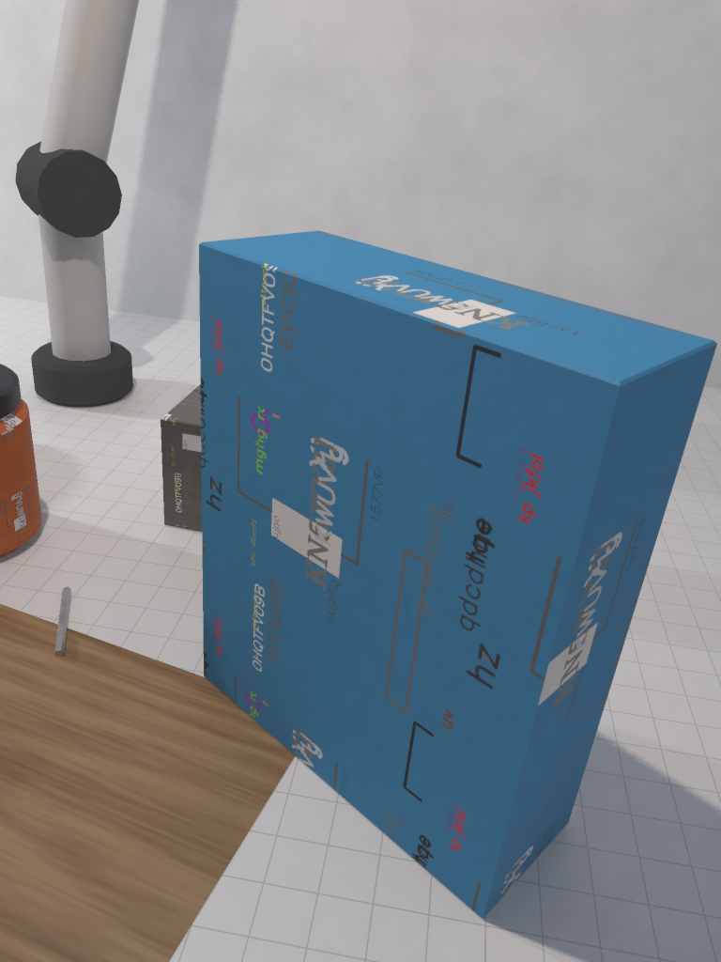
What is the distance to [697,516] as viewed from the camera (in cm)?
55.9

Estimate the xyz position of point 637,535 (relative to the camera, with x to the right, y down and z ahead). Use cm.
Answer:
(8.4, 1.7, 23.6)

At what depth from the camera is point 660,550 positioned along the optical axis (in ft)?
1.68

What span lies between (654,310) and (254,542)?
0.62 metres

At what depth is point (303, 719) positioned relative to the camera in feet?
1.05

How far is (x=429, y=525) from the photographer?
23.8cm

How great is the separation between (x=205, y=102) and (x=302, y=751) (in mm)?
657

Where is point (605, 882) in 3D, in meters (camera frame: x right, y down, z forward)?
(0.092, 0.151, 0.294)

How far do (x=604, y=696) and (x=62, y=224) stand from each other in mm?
494

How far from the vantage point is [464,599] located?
237 millimetres

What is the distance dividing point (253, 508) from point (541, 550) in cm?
12.8

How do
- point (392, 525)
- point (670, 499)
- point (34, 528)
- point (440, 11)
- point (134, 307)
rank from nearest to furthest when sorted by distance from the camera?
point (392, 525) → point (34, 528) → point (670, 499) → point (440, 11) → point (134, 307)

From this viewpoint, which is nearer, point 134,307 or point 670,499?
point 670,499

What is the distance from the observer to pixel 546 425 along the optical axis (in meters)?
0.20

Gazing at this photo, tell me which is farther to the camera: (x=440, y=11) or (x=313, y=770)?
(x=440, y=11)

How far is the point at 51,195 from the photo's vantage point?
0.55 metres

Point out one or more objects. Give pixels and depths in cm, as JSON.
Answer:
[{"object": "box", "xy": [429, 530], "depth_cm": 23.9}]

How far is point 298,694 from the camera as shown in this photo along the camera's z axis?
0.32 meters
